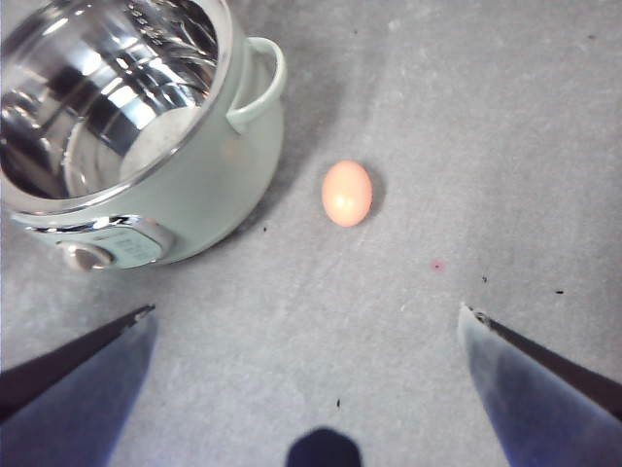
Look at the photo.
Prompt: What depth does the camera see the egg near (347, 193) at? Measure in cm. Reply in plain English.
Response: Relative to the camera, the egg near (347, 193) sits at a depth of 35.8 cm.

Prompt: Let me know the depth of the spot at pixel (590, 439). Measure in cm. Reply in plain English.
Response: From the lens, the spot at pixel (590, 439) is about 8.2 cm away.

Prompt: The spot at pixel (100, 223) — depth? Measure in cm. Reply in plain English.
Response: The spot at pixel (100, 223) is at a depth of 30.1 cm.

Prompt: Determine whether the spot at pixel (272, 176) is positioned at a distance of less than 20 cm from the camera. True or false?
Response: false

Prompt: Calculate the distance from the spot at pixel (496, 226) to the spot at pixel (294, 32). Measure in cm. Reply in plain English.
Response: The actual distance between the spot at pixel (496, 226) and the spot at pixel (294, 32) is close to 30.3 cm.

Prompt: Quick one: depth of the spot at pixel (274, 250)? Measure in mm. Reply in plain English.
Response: The z-distance from the camera to the spot at pixel (274, 250) is 394 mm.

